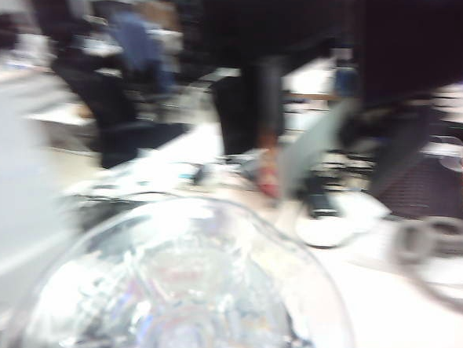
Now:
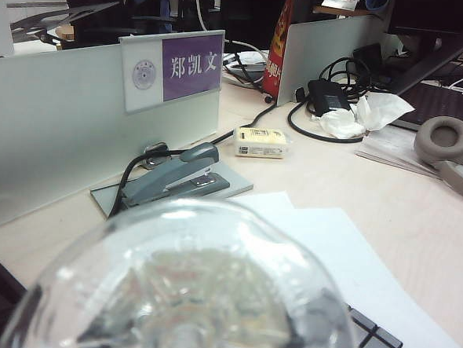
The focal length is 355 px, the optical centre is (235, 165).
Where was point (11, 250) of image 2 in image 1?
out of view
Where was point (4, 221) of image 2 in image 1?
out of view
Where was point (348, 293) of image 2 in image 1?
out of view
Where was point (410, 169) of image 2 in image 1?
[391, 271]
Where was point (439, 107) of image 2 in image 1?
[415, 184]
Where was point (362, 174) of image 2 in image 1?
[353, 286]
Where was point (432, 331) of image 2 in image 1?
out of view
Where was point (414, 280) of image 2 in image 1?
out of view
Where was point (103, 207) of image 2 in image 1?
out of view
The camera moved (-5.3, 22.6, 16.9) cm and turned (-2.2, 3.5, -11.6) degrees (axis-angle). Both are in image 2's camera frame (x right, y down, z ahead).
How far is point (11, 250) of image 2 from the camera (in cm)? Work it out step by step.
Match in image 1: out of view, so can't triangulate
Depth by eye ~ 33.8 cm
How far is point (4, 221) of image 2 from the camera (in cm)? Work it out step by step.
Match in image 1: out of view, so can't triangulate
Depth by eye ~ 37.1 cm
